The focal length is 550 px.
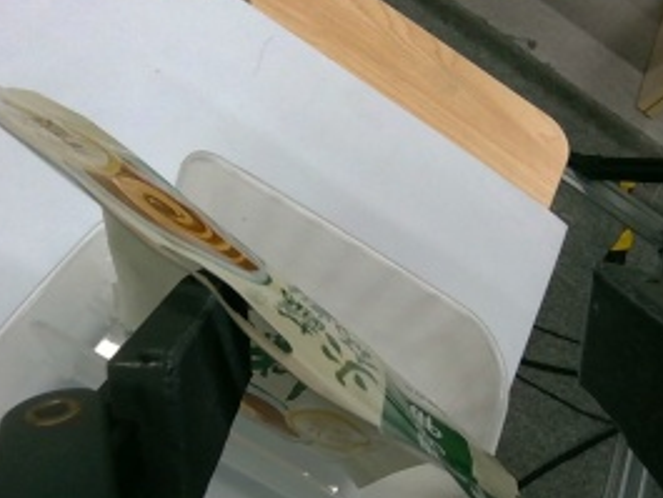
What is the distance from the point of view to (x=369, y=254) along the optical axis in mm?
173

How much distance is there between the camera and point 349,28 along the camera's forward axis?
355 millimetres

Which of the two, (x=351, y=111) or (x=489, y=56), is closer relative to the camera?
(x=351, y=111)

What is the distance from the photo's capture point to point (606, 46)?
1375 mm

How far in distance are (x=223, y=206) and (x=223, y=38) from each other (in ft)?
0.513

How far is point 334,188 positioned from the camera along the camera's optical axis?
0.283 m

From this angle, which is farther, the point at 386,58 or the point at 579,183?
the point at 579,183

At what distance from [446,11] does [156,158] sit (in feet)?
3.852

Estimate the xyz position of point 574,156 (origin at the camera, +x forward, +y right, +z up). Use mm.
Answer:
(1169, 538, 205)

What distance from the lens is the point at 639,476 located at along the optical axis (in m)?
0.953

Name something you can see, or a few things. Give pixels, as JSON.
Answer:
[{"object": "sachet", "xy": [216, 256]}]

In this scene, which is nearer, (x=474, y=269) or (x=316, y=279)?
(x=316, y=279)

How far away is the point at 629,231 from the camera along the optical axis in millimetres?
1165

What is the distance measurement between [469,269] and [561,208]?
95.9 cm

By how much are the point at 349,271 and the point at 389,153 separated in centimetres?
13.5

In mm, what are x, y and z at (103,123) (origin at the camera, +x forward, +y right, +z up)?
(262, -105, 58)

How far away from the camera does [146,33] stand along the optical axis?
0.288 metres

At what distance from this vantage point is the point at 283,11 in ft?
1.131
